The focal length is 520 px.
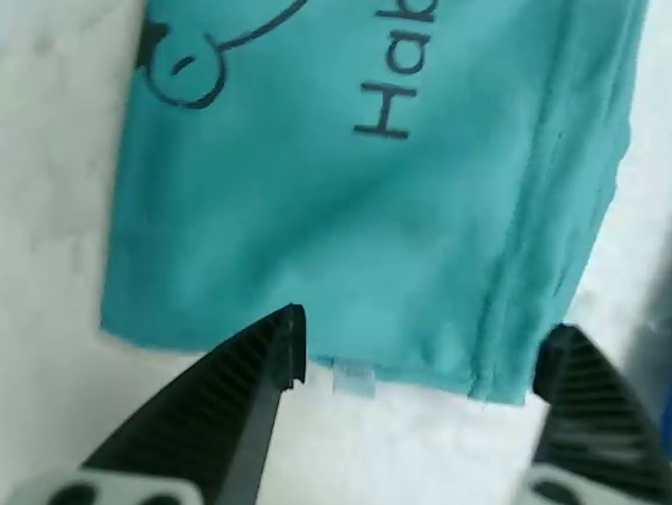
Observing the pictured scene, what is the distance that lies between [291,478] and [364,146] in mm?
139

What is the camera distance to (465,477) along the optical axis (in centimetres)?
21.1

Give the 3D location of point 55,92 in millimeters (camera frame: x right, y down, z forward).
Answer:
(-109, -62, 206)

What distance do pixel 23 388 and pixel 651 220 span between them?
0.260 m

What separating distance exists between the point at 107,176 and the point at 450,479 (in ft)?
0.602

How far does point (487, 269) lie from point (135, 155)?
0.460 ft

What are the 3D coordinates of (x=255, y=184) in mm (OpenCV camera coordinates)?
(-31, -26, 201)

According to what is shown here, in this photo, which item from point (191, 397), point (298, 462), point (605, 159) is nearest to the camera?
point (191, 397)

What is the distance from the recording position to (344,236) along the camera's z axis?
7.73 inches

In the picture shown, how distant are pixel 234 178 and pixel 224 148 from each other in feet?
0.039

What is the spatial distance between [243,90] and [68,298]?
0.111 m

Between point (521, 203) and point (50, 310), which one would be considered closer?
point (521, 203)

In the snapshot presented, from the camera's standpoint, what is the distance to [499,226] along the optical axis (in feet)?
0.602

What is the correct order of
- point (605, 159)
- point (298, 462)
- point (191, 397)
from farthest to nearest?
1. point (298, 462)
2. point (605, 159)
3. point (191, 397)

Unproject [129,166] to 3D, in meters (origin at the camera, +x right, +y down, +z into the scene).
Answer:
(-0.081, -0.033, 0.206)

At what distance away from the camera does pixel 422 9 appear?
0.611ft

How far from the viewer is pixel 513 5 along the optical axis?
7.10 inches

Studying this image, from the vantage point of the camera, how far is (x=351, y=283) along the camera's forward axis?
0.647ft

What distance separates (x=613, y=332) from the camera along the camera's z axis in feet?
0.653

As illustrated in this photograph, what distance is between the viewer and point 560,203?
0.573 ft

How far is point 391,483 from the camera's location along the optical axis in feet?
0.704

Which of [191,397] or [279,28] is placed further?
[279,28]
